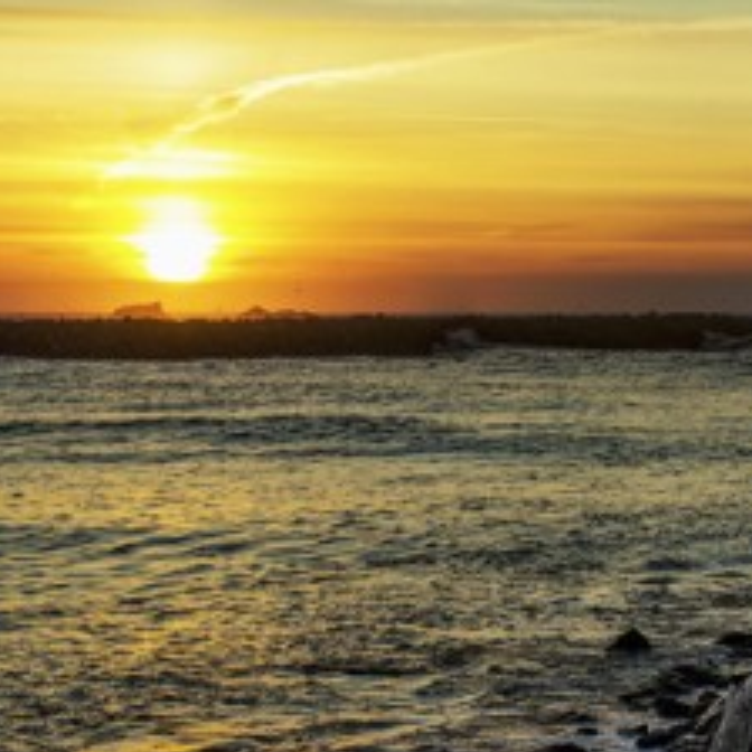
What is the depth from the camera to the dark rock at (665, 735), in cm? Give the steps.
Opposite edges: (636, 741), (688, 731)
Physical span across the view ≈ 34.7 cm
Span in pixels = √((688 - 636)² + (741 - 731)²) = 53 px
Focal length ≈ 1700 px
Depth = focal length × physical span / span in pixels = 1700 × 34.7 / 53 = 1113.0 cm
